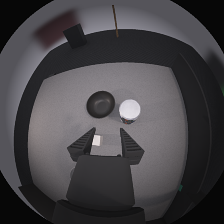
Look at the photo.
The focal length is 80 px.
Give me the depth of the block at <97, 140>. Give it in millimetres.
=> 296 mm
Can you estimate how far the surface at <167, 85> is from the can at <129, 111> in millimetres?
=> 346 mm
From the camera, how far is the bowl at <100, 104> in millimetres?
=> 386 mm
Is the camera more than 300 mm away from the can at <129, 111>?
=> no
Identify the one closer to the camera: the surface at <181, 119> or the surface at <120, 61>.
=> the surface at <181, 119>
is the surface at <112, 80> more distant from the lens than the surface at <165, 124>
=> yes
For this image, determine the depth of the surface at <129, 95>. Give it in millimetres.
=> 384 mm
